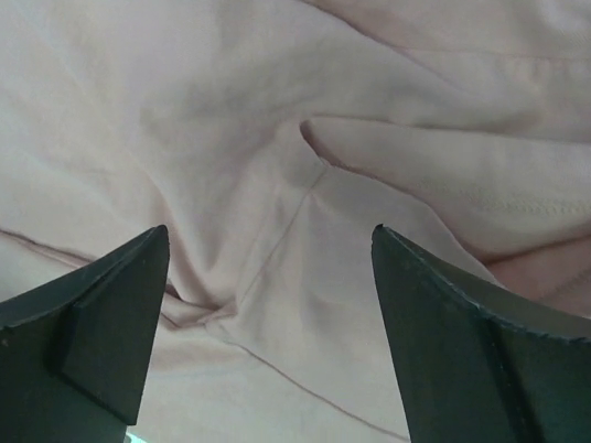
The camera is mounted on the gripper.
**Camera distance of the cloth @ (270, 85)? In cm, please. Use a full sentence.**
From where the picture was taken, the cloth is about 18.2 centimetres away.

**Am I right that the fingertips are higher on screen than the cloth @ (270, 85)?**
No.

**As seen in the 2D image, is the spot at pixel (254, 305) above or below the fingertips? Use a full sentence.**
In the 2D image, the spot at pixel (254, 305) is below the fingertips.

